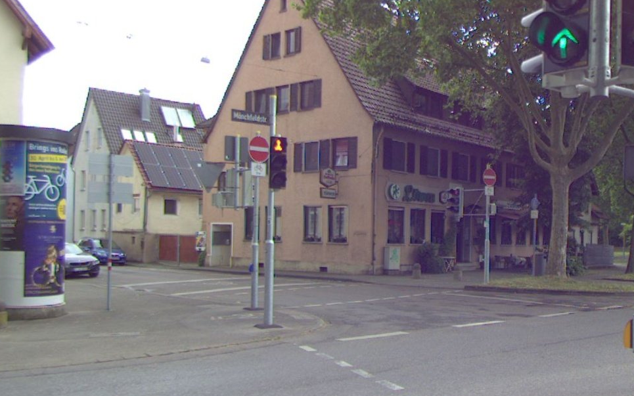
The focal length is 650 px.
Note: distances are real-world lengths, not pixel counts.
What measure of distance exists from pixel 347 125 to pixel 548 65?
25.6 meters

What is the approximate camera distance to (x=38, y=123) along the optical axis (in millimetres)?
15519

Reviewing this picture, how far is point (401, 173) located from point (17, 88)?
1530 cm

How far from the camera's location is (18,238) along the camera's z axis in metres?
15.4

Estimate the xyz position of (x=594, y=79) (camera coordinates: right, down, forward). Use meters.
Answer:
(1.66, -0.69, 3.72)

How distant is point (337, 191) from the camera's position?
29406 millimetres

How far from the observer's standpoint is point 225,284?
21.5 metres

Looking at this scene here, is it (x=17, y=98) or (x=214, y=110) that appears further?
(x=214, y=110)

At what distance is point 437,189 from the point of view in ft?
103

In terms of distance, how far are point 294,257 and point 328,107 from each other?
6.94 metres

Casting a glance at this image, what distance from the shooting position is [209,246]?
119 feet

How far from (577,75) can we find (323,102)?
2697 centimetres

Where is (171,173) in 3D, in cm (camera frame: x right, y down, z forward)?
(-890, -140, 4251)

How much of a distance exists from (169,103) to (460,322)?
45423mm

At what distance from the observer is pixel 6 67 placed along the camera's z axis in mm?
24499

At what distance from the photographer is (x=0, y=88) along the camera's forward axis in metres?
24.4

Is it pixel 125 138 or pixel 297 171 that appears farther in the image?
pixel 125 138

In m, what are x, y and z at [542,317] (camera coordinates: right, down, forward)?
(4.67, 2.38, 12.80)

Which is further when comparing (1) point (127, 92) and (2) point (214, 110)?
(1) point (127, 92)

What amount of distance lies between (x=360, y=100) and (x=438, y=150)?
18.6ft

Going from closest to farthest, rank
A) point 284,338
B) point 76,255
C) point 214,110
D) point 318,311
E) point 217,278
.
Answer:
point 284,338
point 318,311
point 217,278
point 76,255
point 214,110

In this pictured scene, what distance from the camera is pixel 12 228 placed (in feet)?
50.8

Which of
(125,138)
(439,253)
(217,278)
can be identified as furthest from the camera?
(125,138)
